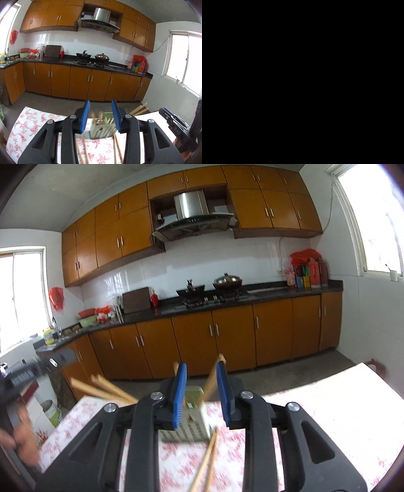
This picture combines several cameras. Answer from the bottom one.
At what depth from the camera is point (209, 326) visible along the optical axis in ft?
4.648

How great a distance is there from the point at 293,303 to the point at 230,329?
0.671 m

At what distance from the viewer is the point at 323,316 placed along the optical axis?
127.9 cm

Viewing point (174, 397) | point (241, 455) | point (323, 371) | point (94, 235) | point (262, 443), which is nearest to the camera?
point (262, 443)

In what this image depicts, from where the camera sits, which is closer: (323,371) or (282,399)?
(282,399)

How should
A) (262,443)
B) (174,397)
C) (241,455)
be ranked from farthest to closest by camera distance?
(241,455) > (174,397) > (262,443)

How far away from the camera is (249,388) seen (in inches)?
51.92

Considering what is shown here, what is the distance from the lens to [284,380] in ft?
4.152

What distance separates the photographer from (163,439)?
0.308 m

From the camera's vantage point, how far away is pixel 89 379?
1441 mm

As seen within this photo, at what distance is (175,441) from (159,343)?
1.253 m

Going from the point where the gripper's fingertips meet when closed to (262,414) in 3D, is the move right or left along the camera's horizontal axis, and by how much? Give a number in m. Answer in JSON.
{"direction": "right", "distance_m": 0.028}

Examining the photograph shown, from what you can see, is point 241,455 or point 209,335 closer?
point 241,455

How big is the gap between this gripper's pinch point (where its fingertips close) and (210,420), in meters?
0.326

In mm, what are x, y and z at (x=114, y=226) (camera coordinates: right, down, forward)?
(-1040, -1227, 1338)

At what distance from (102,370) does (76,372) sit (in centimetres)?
45.2

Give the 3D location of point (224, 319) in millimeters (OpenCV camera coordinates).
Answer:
(206, -82, 1387)

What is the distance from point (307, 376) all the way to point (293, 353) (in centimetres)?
31.3

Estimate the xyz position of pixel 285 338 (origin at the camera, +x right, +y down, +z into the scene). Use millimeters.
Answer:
(840, 99, 1396)

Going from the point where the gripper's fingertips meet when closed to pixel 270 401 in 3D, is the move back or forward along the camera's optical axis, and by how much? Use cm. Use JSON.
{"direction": "forward", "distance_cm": 25.7}

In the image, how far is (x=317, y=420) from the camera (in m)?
0.262

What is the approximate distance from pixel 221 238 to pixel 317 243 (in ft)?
4.306

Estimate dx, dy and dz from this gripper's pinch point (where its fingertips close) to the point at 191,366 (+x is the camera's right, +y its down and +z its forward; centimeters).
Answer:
(-10.0, 34.9, 143.1)

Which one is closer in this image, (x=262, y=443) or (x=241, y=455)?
(x=262, y=443)

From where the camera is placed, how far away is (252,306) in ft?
4.372

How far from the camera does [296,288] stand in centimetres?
153.0

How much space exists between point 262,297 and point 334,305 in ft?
2.932
